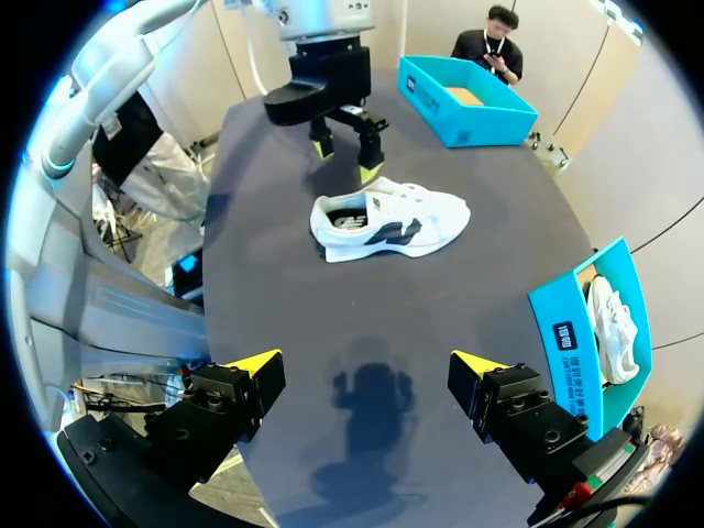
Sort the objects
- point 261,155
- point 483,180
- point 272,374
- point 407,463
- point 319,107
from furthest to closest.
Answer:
point 261,155 → point 483,180 → point 407,463 → point 319,107 → point 272,374

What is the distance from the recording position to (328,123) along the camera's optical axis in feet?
1.84

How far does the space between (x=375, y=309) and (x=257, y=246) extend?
10.53 inches

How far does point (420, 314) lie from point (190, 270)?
41.46 inches

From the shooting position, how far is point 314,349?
0.37 metres

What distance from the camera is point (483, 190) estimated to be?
475mm

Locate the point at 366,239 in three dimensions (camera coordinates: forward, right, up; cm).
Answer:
(36.3, -0.1, 4.9)

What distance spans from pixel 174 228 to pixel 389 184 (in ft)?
4.30

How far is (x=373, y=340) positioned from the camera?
37.5 cm

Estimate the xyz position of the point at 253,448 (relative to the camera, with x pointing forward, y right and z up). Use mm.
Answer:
(303, -216, -337)

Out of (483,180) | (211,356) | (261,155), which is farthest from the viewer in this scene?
(261,155)

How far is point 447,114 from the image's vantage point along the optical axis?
454 millimetres

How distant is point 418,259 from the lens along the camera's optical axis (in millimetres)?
421

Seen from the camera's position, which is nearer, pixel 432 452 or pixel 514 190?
pixel 432 452

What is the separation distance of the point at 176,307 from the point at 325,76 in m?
0.79

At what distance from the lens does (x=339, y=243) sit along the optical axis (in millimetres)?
363

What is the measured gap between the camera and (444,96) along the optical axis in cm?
42.2

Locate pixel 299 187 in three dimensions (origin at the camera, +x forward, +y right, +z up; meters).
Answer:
(0.482, -0.151, 0.186)

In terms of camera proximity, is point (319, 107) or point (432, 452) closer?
point (319, 107)

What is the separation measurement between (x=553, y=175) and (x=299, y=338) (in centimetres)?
244.3

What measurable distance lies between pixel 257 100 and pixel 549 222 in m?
1.07

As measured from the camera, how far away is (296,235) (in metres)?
0.44
